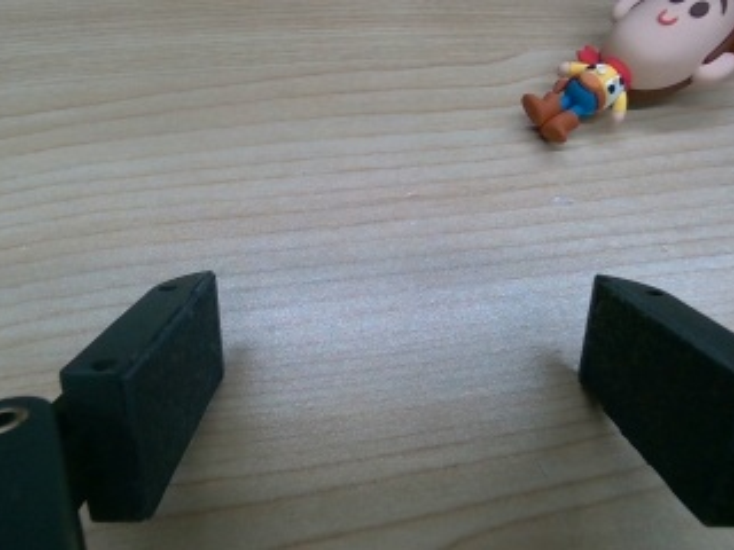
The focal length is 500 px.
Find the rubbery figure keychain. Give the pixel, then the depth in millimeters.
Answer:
[602, 69], 129 millimeters

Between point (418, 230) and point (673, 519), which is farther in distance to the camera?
point (418, 230)

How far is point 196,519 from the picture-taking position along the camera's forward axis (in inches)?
3.52

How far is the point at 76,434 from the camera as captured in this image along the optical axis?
6.0 cm

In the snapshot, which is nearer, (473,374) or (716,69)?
(473,374)

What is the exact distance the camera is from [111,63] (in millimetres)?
147

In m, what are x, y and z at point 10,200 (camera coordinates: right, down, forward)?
(-0.089, -0.019, 0.122)

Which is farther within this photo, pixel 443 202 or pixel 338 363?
pixel 443 202

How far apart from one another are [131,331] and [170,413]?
13 millimetres

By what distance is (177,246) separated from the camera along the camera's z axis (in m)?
0.12

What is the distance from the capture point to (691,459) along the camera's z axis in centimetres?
6.8

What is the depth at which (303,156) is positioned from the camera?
131 millimetres

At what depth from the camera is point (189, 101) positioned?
13.9 centimetres

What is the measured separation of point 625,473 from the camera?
0.10 m

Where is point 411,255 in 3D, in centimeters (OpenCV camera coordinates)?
(1.0, -0.5, 11.7)

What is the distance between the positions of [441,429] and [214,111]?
103 mm

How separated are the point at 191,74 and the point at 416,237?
85mm

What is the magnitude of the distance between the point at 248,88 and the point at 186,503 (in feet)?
0.36
